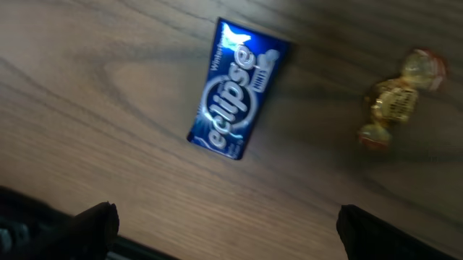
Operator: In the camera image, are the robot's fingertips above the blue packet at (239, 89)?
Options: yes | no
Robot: no
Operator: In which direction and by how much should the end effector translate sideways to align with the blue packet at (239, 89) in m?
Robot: Right: 0.004 meters.
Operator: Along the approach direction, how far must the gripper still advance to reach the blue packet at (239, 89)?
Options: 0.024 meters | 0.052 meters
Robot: 0.052 meters
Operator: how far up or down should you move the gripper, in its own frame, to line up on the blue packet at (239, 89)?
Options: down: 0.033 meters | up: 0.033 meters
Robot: up: 0.033 meters
